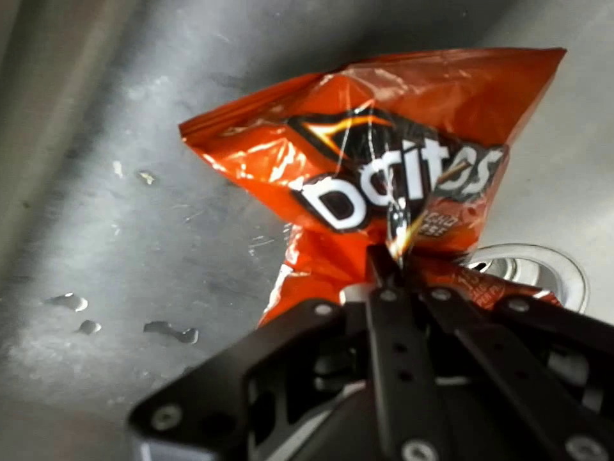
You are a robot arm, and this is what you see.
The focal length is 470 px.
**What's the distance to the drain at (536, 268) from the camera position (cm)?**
Approx. 28.6 centimeters

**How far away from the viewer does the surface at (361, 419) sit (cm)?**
Approx. 8.3 centimeters

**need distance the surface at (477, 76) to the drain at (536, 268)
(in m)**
Approx. 0.189 meters

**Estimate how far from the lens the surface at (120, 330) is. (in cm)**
Approx. 27.7 centimeters

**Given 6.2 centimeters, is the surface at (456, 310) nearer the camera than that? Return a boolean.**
False

